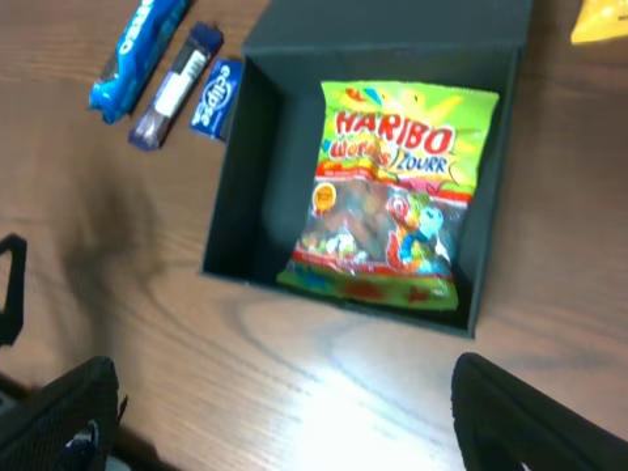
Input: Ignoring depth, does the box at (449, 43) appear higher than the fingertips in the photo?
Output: Yes.
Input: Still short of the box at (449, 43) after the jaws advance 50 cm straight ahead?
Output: No
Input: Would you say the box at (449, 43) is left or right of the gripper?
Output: It's right for the box at (449, 43).
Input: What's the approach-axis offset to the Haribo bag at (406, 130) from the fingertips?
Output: About 26.4 cm.
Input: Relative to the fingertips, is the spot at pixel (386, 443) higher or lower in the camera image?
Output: In the camera image, the spot at pixel (386, 443) appears lower than the fingertips.
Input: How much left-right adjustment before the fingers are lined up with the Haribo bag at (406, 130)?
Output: Best guess: 9.8 cm to the right.
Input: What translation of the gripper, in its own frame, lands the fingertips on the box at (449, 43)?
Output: You'd move 10.8 cm to the right, 6.9 cm up and 22.6 cm forward.
